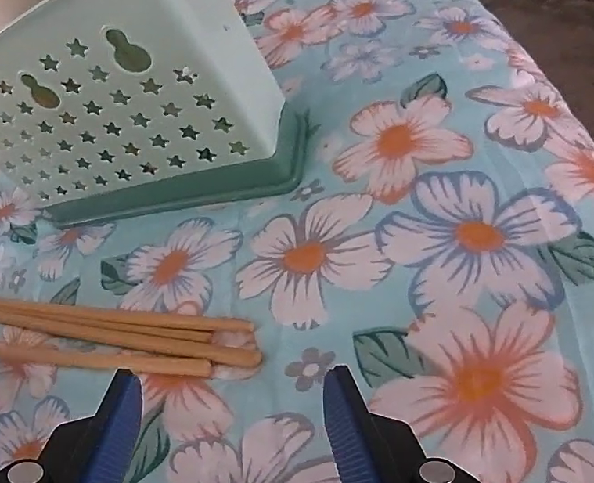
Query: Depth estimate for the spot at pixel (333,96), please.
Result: 26.0 centimetres
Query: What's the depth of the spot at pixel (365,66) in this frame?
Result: 26.6 centimetres
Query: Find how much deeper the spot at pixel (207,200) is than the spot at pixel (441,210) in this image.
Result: 6.4 centimetres
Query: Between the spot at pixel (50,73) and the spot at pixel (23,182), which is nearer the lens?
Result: The spot at pixel (50,73)
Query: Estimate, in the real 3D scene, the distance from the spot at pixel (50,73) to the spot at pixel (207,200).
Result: 10.4 centimetres
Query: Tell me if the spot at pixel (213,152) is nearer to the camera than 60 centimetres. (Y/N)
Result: Y
